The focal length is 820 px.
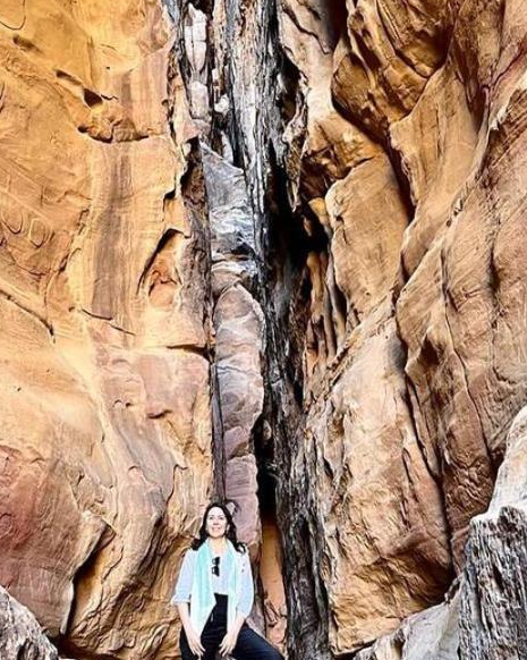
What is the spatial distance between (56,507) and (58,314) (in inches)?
79.6

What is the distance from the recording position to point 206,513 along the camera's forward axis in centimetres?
619

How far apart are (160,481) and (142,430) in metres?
0.51

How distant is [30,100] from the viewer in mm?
7271

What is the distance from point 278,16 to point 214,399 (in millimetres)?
5774

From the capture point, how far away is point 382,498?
24.4ft

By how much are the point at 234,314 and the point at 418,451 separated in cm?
1307

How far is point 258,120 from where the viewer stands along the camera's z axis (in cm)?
1590

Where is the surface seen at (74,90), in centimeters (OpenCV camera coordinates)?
(-186, -234, 798)

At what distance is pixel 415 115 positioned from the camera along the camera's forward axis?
7.74 meters

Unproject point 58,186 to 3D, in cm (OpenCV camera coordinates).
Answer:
(-189, -131, 744)

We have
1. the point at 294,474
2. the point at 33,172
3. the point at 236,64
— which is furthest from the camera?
the point at 236,64

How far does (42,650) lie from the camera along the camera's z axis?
2.84 m

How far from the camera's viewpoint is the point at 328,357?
10.7m

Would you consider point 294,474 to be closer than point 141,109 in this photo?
No

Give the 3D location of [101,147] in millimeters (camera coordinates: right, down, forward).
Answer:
(-1625, -1808, 8121)

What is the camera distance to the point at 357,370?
8.47m

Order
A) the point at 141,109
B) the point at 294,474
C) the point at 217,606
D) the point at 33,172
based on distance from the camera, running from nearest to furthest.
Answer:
1. the point at 217,606
2. the point at 33,172
3. the point at 141,109
4. the point at 294,474

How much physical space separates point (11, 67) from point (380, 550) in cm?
539

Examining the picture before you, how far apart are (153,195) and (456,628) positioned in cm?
512

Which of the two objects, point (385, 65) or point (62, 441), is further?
point (385, 65)

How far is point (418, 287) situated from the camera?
23.0 ft

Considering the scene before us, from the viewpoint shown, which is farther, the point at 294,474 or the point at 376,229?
the point at 294,474
